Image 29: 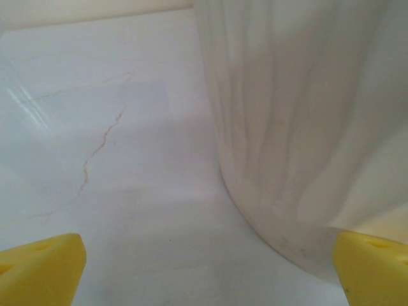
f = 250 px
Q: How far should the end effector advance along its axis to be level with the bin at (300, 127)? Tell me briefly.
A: 1.2 centimetres.
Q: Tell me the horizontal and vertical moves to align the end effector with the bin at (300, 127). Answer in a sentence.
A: Jog 3.1 centimetres right and 4.2 centimetres up.
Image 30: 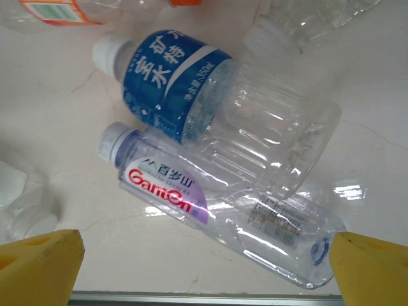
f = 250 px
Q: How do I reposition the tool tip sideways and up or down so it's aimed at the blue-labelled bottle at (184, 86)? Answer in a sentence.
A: Shift 1.2 centimetres left and 4.3 centimetres up.
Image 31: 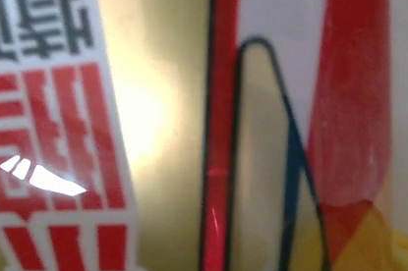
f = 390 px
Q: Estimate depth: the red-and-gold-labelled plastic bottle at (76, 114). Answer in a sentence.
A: The depth is 5.6 centimetres.
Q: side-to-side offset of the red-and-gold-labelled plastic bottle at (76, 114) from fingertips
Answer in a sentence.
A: I'd say 1.8 centimetres left.
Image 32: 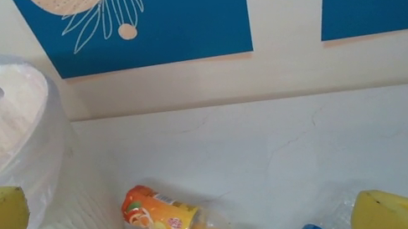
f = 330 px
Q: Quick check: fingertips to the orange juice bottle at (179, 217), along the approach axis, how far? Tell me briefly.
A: 28.0 centimetres ahead.
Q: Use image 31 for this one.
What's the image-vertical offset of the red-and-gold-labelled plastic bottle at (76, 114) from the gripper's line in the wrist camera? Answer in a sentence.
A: Jog 4.6 centimetres up.
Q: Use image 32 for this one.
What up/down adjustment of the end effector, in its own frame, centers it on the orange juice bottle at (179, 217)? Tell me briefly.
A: A correction of 32.0 centimetres down.
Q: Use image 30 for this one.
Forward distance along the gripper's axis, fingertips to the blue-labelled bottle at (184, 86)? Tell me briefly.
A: 7.1 centimetres or so.
